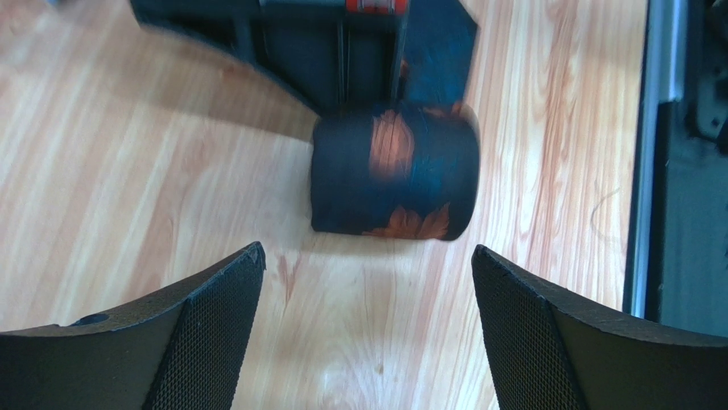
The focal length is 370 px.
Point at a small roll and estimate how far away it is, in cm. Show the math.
Position in the image: (395, 163)
Opposite edges: (311, 166), (477, 173)
Size in pixels = √((477 − 311)² + (173 − 166)²) = 166 px
True size ≈ 6.6 cm
Distance from the camera = focal length × true size ÷ size in pixels = 370 × 6.6 ÷ 166 = 14.7 cm
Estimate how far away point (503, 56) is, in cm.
23.8
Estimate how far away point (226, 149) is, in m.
0.19
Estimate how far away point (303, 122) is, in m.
0.20
